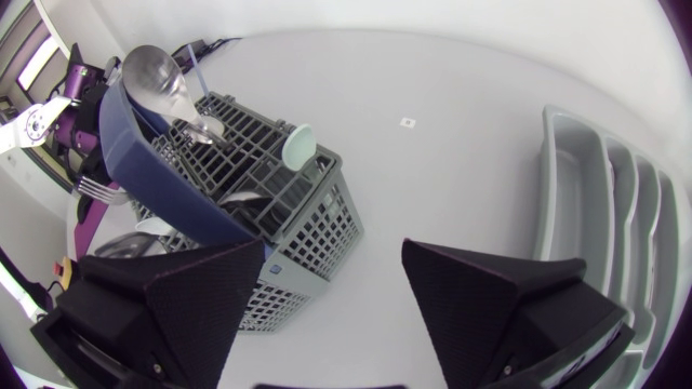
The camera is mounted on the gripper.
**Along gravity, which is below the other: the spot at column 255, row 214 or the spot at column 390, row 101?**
spot at column 390, row 101

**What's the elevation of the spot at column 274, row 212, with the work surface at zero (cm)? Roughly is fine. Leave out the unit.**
11

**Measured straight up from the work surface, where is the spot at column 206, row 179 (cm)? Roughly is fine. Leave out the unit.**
12

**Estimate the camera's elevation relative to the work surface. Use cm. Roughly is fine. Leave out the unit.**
23

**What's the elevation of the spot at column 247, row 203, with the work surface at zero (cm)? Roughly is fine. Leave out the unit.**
12

